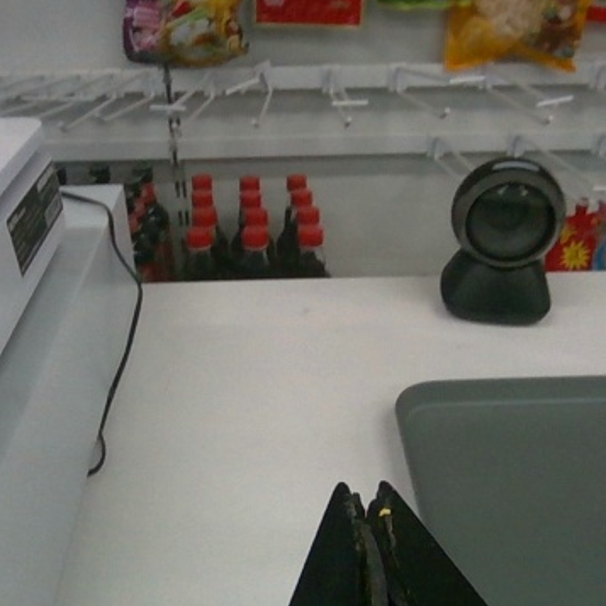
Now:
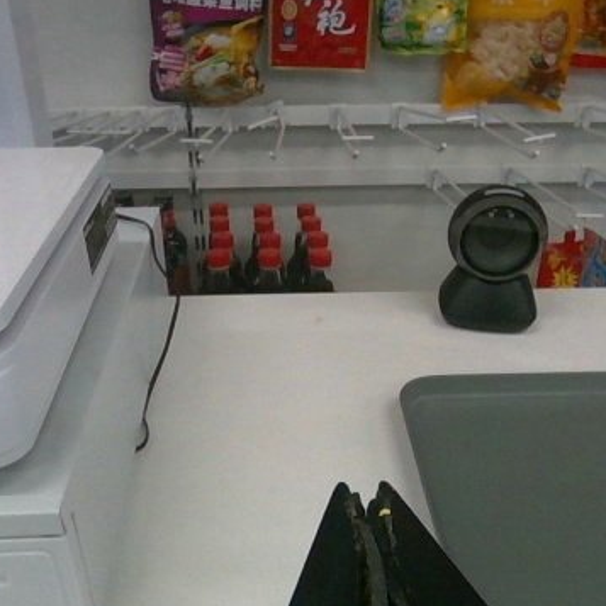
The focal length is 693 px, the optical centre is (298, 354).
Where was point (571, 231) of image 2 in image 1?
[584, 203]
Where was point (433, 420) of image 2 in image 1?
[434, 433]
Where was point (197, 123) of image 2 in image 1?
[177, 86]
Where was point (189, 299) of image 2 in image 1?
[159, 288]
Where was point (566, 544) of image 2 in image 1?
[590, 591]
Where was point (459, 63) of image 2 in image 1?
[463, 18]
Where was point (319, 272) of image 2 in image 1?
[310, 252]
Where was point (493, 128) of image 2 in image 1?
[500, 90]
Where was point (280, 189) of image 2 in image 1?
[269, 159]
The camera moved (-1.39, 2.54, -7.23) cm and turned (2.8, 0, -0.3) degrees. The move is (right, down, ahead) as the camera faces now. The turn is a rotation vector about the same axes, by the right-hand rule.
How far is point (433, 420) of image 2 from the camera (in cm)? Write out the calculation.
Same point in image 1: (434, 433)
Lens distortion: small
Corrected for the turn = (434, 433) rotated by (-2.8, 0, 0.3) degrees = (434, 468)
Parallax in y = 468 - 420 = 48 px
Pixels from centre = 468 - 354 = 114 px
Depth = (focal length * move down - pixels from centre * move ahead) / parallax = (693 * 2.54 - 114 * (-7.23)) / 48 = (1760.22 - (-824.22)) / 48 = 2584.44 / 48 = 53.8 cm
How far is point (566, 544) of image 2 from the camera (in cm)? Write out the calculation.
Same point in image 1: (590, 591)
Lens distortion: small
Corrected for the turn = (590, 591) rotated by (-2.8, 0, 0.3) degrees = (594, 631)
Parallax in y = 631 - 544 = 87 px
Pixels from centre = 631 - 354 = 277 px
Depth = (focal length * move down - pixels from centre * move ahead) / parallax = (693 * 2.54 - 277 * (-7.23)) / 87 = (1760.22 - (-2002.71)) / 87 = 3762.93 / 87 = 43.3 cm
